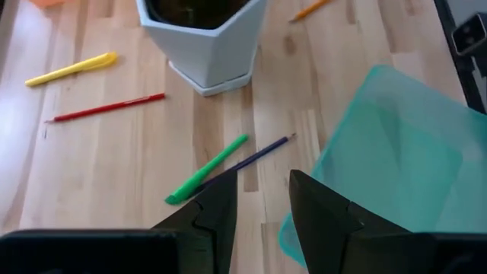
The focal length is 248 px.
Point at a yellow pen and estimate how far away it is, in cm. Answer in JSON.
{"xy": [71, 68], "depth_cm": 37.0}
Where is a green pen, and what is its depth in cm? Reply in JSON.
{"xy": [207, 169], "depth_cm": 32.7}
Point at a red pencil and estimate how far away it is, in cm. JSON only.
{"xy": [106, 107], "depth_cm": 35.5}
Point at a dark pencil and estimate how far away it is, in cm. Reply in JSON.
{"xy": [255, 155], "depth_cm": 33.7}
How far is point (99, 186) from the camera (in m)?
0.326
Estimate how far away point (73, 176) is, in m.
0.329
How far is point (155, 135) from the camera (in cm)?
34.6
